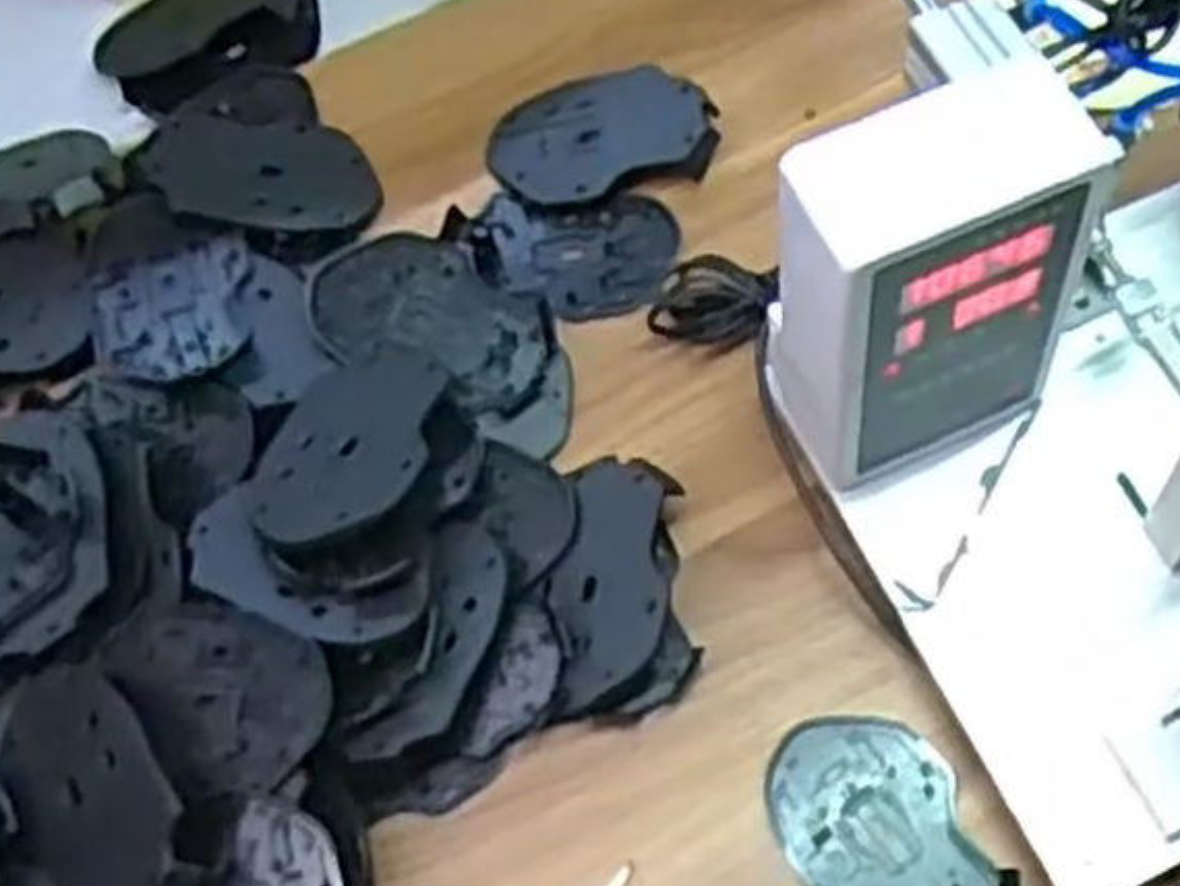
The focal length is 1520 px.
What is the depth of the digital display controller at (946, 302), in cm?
61.2
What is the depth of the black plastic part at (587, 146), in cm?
78.0
